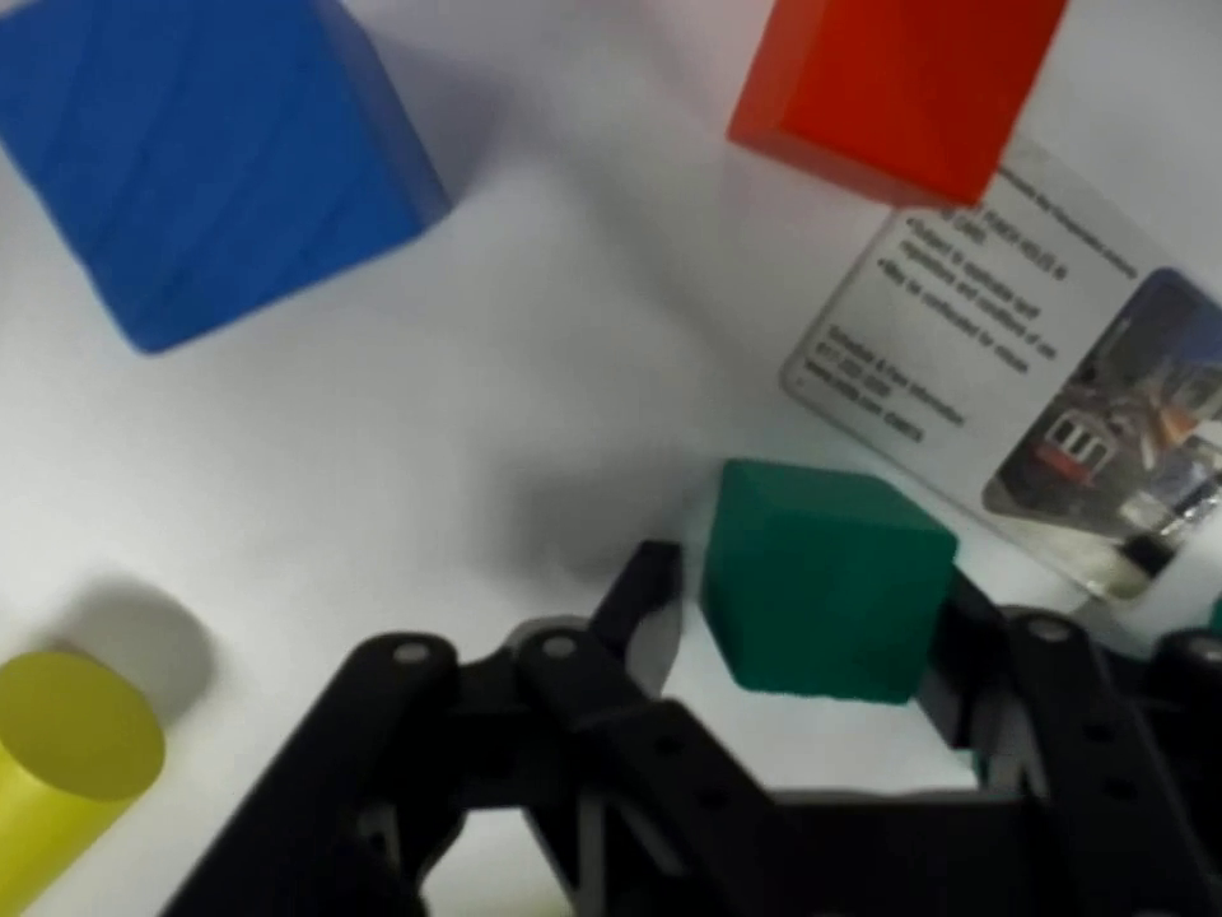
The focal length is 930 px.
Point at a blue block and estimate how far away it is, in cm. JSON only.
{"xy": [201, 125], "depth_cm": 8.2}
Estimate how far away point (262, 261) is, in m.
0.087
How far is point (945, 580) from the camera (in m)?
0.133
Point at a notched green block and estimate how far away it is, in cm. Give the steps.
Pixel: (830, 552)
Endpoints: (706, 568), (943, 601)
Size in pixels = √((943 − 706)² + (601 − 568)²) = 239 px
True size ≈ 3.7 cm
Distance = focal length × true size ÷ size in pixels = 930 × 3.7 ÷ 239 = 14.4 cm
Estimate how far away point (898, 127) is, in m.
0.116
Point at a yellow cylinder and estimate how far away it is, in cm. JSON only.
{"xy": [21, 781], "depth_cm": 13.4}
